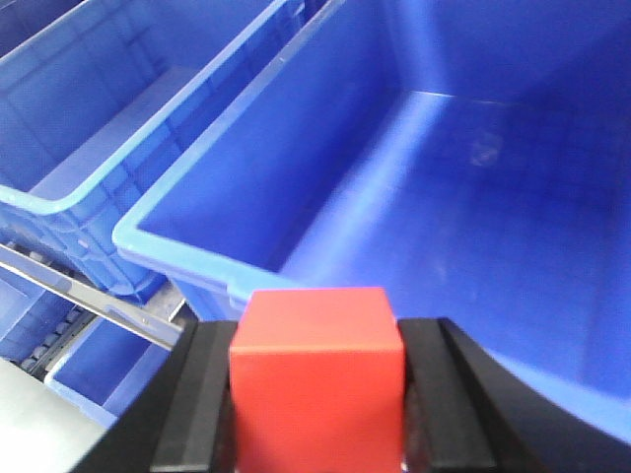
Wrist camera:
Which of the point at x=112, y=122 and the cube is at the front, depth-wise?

The cube.

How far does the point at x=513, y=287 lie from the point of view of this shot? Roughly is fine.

44 centimetres.

